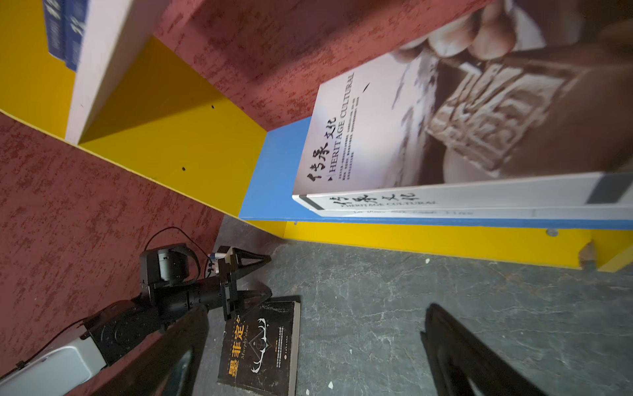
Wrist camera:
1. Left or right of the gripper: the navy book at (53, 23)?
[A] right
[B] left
[B]
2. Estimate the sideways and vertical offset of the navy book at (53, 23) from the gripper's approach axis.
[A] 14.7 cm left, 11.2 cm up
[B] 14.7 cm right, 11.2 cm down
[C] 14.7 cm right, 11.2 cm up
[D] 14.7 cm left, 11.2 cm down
[A]
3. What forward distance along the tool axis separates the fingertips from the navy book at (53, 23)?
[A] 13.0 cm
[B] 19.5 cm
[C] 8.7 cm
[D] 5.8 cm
[C]
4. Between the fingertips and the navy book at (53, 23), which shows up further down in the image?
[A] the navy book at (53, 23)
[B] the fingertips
[B]
